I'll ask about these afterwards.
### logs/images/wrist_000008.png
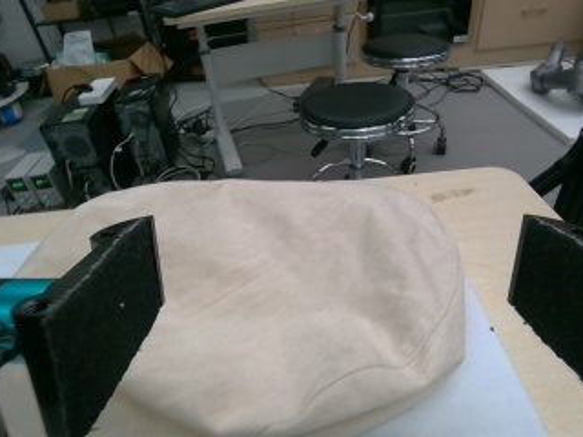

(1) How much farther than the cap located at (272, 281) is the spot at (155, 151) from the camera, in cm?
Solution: 142
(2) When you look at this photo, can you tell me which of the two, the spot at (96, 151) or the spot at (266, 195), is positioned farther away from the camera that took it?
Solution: spot at (96, 151)
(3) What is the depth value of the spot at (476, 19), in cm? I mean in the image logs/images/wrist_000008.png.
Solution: 227
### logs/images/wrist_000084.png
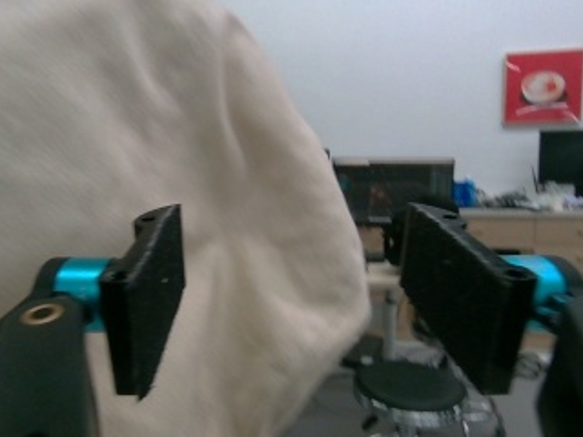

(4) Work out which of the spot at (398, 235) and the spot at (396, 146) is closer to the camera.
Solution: spot at (398, 235)
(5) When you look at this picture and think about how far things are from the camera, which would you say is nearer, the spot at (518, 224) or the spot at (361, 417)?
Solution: spot at (361, 417)
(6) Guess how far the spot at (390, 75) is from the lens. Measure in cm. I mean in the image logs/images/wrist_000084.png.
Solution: 297
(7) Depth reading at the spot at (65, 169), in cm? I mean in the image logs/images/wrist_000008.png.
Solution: 145
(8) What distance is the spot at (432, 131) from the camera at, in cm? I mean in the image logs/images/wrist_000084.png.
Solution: 298
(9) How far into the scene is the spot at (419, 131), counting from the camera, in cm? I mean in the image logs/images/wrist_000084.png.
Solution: 299
